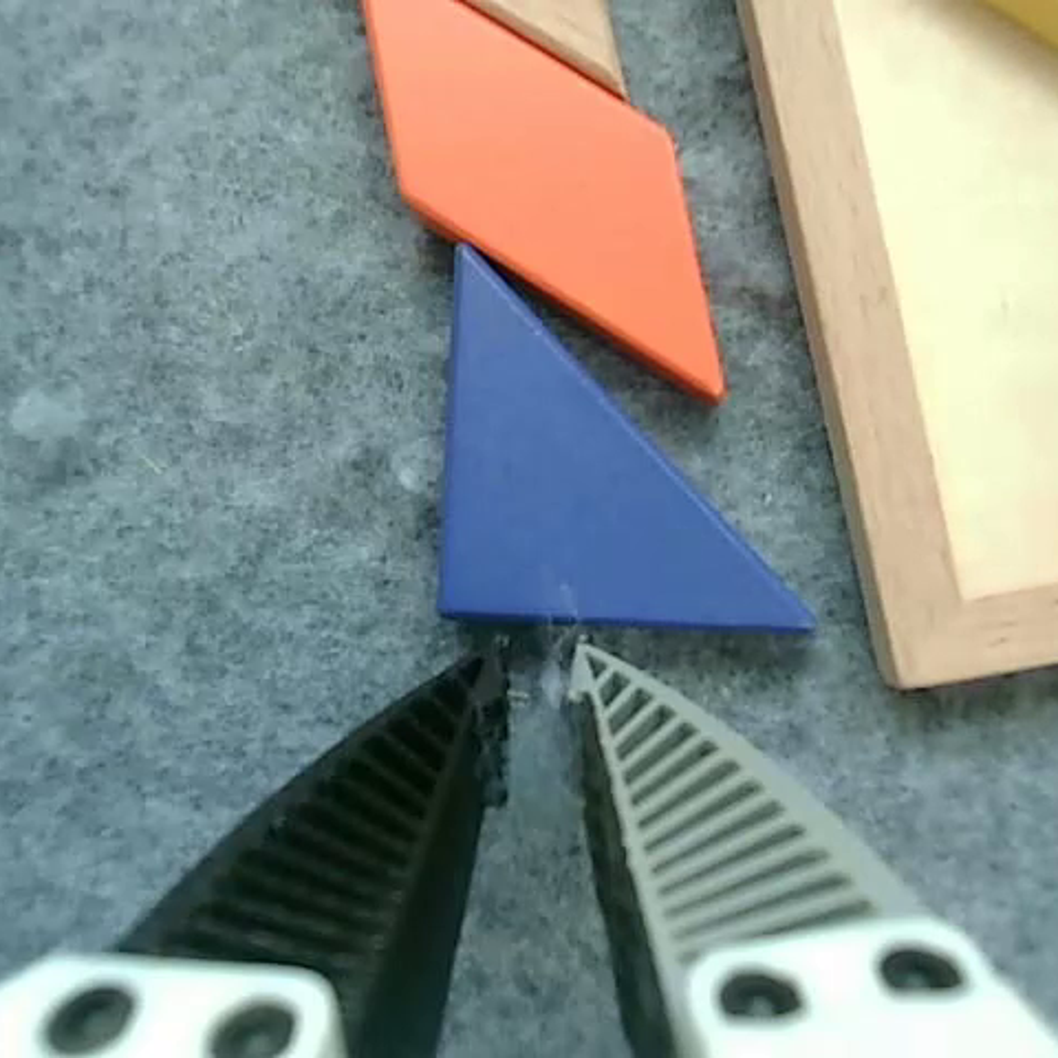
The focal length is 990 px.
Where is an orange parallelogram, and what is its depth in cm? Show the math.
Pixel: (532, 166)
Opposite edges: (502, 263), (610, 94)
Span in pixels = sqrt((610 - 502)**2 + (263 - 94)**2) = 201 px
True span ~ 2.5 cm
Distance from the camera = focal length * true span / span in pixels = 990 * 2.5 / 201 = 12.3 cm
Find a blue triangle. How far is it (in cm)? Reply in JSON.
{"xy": [571, 523], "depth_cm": 12.3}
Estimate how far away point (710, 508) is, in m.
0.123
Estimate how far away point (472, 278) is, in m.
0.125
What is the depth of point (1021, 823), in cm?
12.7
